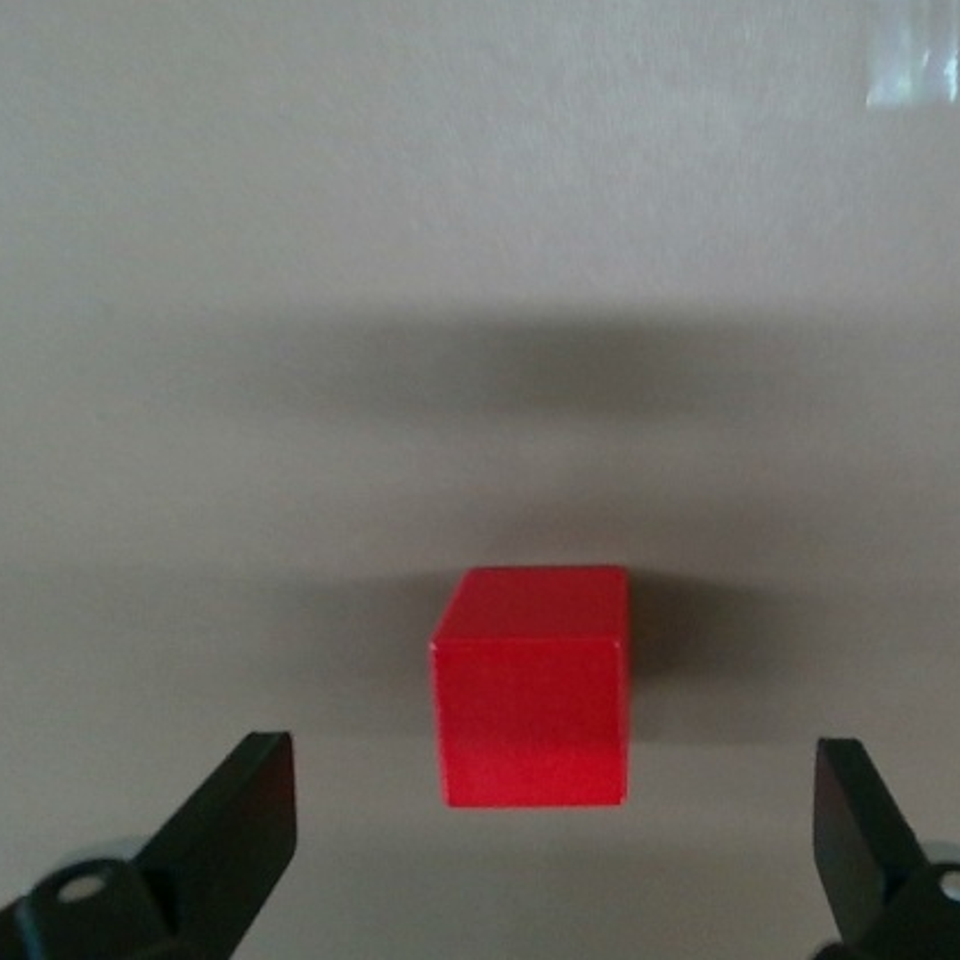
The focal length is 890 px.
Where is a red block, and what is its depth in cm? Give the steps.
Position in the image: (527, 651)
Opposite edges: (530, 568), (530, 806)
Size in pixels = 806 − 568 = 238 px
Real size ≈ 6.5 cm
Depth = focal length × real size / size in pixels = 890 × 6.5 / 238 = 24.3 cm
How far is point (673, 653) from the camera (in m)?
0.274
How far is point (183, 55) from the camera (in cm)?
23.9
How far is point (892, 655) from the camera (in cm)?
27.2
